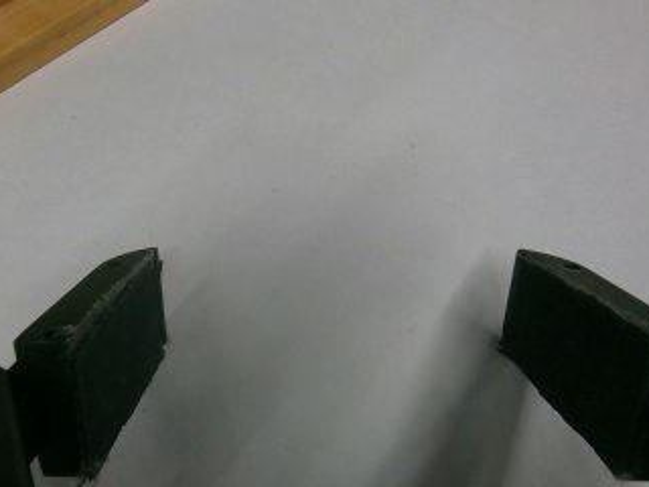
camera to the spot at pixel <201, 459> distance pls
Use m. 0.094 metres
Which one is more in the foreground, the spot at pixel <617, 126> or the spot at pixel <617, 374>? the spot at pixel <617, 374>
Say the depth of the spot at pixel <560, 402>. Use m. 0.081 metres
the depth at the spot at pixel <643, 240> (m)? 0.127 metres
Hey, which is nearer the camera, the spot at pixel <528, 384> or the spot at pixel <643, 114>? the spot at pixel <528, 384>
